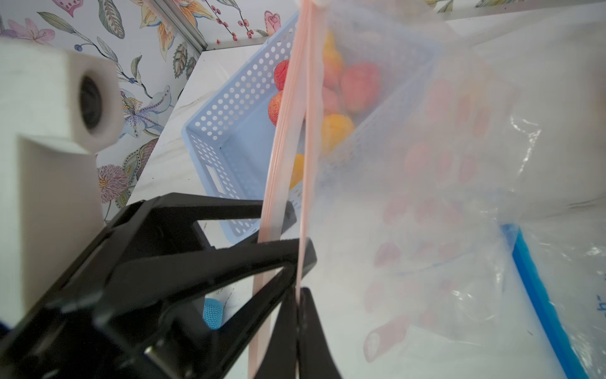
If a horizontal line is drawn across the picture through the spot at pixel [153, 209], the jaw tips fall below it.
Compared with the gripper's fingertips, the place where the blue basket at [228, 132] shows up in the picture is higher.
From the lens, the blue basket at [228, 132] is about 433 mm away.
